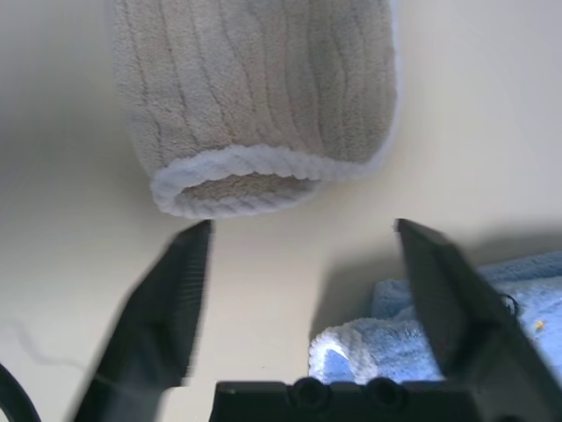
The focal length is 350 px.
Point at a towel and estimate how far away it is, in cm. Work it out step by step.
Pixel: (256, 101)
Edges: (124, 109), (395, 109)
Size in the image = 395 - 124 = 271 px
Actual size: about 13.3 cm
Distance = focal length * actual size / size in the image = 350 * 13.3 / 271 = 17.2 cm
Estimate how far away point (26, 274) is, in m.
0.162
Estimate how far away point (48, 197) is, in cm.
15.9
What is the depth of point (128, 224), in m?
0.168
